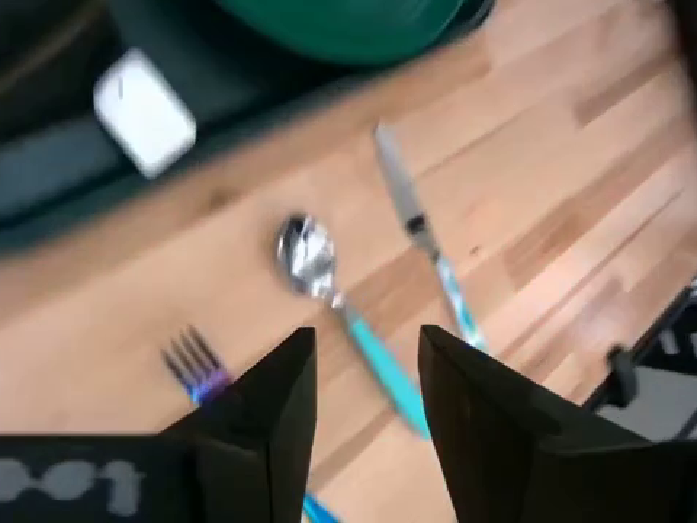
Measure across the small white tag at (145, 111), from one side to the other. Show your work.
Real size ≈ 3.8 cm
Edges: (114, 137), (172, 90)
Apparent size = √((172 − 114)² + (137 − 90)²) = 75 px
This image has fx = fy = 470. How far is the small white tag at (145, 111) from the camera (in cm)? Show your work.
Depth = focal length × real size ÷ apparent size = 470 × 3.8 ÷ 75 = 23.8 cm
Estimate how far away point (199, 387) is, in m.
0.281
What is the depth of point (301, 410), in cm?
7.4
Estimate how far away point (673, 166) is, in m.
0.543
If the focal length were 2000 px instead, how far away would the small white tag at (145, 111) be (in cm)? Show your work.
Depth = focal length × real size ÷ apparent size = 2000 × 3.8 ÷ 75 = 101.3 cm
